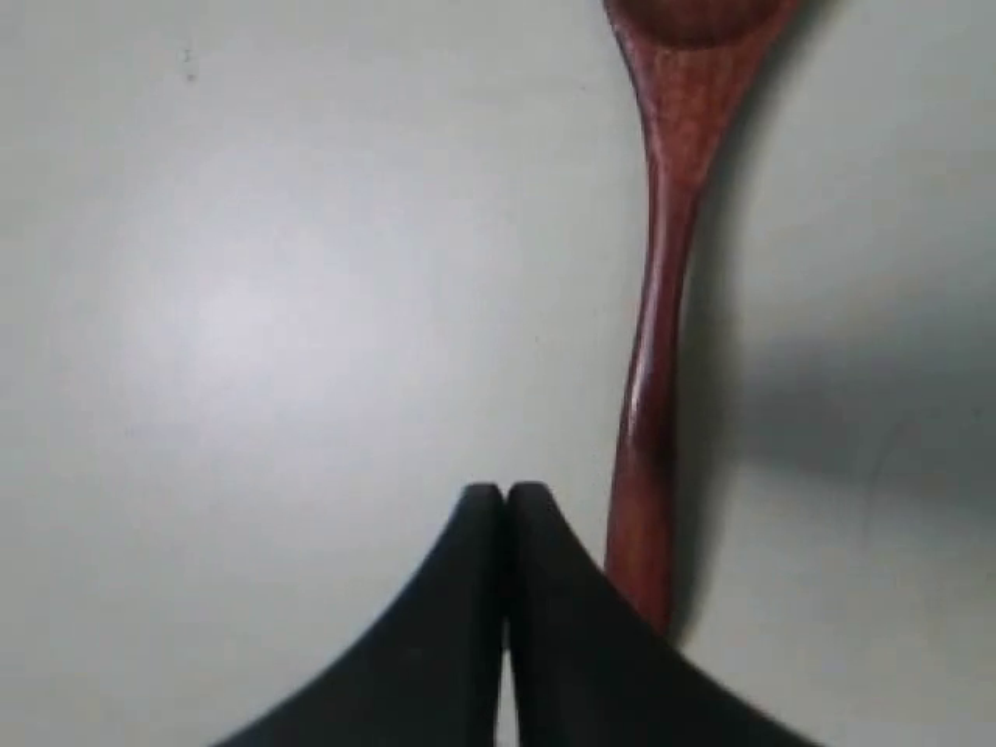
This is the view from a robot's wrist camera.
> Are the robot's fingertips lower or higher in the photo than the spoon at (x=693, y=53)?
Lower.
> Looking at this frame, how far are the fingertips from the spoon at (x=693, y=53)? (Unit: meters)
About 0.089 metres.
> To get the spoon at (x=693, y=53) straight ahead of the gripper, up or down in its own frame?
Up.
